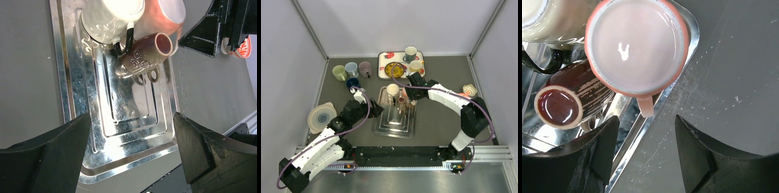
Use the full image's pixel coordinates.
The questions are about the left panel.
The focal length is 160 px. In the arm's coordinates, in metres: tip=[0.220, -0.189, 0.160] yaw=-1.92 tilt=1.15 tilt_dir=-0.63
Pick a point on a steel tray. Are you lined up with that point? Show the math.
Steel tray: pixel (76, 104)
Where the gripper would land, going straight down: (88, 121)
Gap right in the image ≈ -0.023 m
Gap up in the image ≈ 0.028 m
Image right, in the arm's axes = (cos(yaw), sin(yaw)) = (cos(-1.92), sin(-1.92)) = (-0.342, -0.940)
Image up, in the arm's axes = (-sin(yaw), cos(yaw)) = (0.940, -0.342)
Move = gap right × image right + gap up × image up = -0.023 × (-0.342, -0.940) + 0.028 × (0.940, -0.342) = (0.034, 0.012) m
Goal = tip + move = (0.220, -0.189) + (0.034, 0.012) = (0.254, -0.177) m
Distance to move = √(0.034² + 0.012²) = 0.036 m
Lined up (within 0.02 m)? 0.036 ≥ 0.02, so no
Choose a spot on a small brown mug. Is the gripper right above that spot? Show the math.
Small brown mug: pixel (144, 56)
Where the gripper would land, going straight down: (88, 121)
Gap right in the image ≈ 0.075 m
Gap up in the image ≈ 0.113 m
Image right, in the arm's axes = (cos(yaw), sin(yaw)) = (cos(-1.92), sin(-1.92)) = (-0.342, -0.940)
Image up, in the arm's axes = (-sin(yaw), cos(yaw)) = (0.940, -0.342)
Move = gap right × image right + gap up × image up = 0.075 × (-0.342, -0.940) + 0.113 × (0.940, -0.342) = (0.081, -0.109) m
Goal = tip + move = (0.220, -0.189) + (0.081, -0.109) = (0.301, -0.298) m
Distance to move = √(0.081² + (-0.109)²) = 0.136 m
Lined up (within 0.02 m)? 0.136 ≥ 0.02, so no
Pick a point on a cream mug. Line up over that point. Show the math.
Cream mug: pixel (110, 18)
Where the gripper would land, going straight down: (88, 121)
Gap right in the image ≈ 0.000 m
Gap up in the image ≈ 0.150 m
Image right, in the arm's axes = (cos(yaw), sin(yaw)) = (cos(-1.92), sin(-1.92)) = (-0.342, -0.940)
Image up, in the arm's axes = (-sin(yaw), cos(yaw)) = (0.940, -0.342)
Move = gap right × image right + gap up × image up = 0.000 × (-0.342, -0.940) + 0.150 × (0.940, -0.342) = (0.141, -0.051) m
Goal = tip + move = (0.220, -0.189) + (0.141, -0.051) = (0.361, -0.240) m
Distance to move = √(0.141² + (-0.051)²) = 0.150 m
Lined up before the move (within 0.02 m)? 0.150 ≥ 0.02, so no
